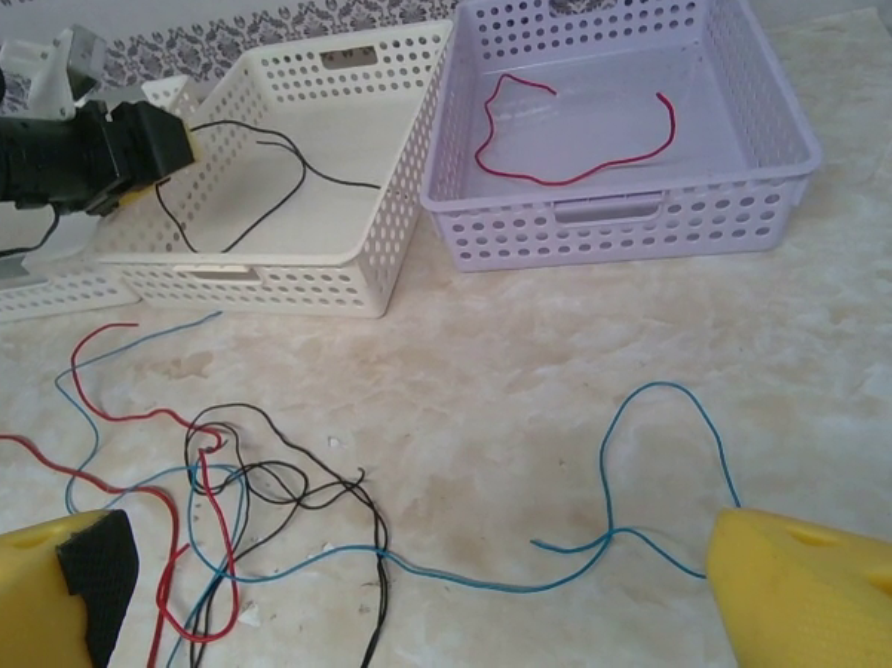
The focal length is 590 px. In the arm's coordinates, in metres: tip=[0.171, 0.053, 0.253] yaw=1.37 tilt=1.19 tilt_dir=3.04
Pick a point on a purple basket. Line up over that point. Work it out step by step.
Purple basket: pixel (610, 223)
Spot straight below the gripper: below the picture
Gap right in the picture ≈ 0.091 m
Gap up in the picture ≈ 0.281 m
Picture right, in the arm's axes = (cos(yaw), sin(yaw)) = (cos(1.37), sin(1.37)) = (0.199, 0.980)
Picture up, in the arm's axes = (-sin(yaw), cos(yaw)) = (-0.980, 0.199)
Move = gap right × picture right + gap up × picture up = 0.091 × (0.199, 0.980) + 0.281 × (-0.980, 0.199) = (-0.257, 0.145) m
New position = tip + move = (0.171, 0.053) + (-0.257, 0.145) = (-0.086, 0.198) m
Distance to move = √((-0.257)² + 0.145²) = 0.295 m
Lined up before the move (within 0.02 m)? 0.295 ≥ 0.02, so no
